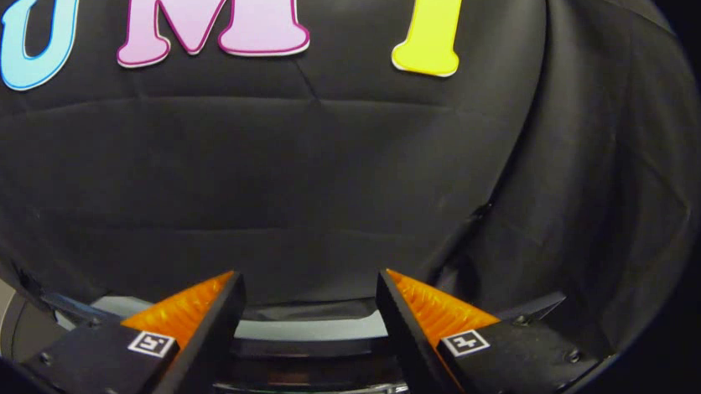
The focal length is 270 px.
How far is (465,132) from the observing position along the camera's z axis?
0.562 meters

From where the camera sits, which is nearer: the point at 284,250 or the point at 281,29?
the point at 281,29

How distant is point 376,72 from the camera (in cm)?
44.1

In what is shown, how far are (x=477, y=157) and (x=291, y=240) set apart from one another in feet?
1.629

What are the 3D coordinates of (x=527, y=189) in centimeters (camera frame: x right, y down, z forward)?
(46.8, -0.8, 61.1)

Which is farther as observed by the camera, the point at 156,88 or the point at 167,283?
the point at 167,283

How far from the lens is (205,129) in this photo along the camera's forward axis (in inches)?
16.67

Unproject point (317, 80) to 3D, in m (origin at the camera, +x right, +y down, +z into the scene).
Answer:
(-0.052, -0.226, 0.426)

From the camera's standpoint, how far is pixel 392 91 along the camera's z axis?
1.540 ft

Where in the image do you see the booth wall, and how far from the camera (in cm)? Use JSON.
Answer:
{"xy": [274, 177], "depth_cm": 51.5}

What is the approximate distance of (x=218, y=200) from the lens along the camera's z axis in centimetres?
51.3

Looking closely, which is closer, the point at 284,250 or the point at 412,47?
the point at 412,47

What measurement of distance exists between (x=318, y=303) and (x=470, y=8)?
0.972 metres

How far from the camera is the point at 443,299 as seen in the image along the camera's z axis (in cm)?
12.0

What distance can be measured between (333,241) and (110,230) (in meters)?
0.567

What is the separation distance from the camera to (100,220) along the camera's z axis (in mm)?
455

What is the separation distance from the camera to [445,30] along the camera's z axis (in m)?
0.414

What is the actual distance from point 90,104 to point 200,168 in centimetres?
28.8
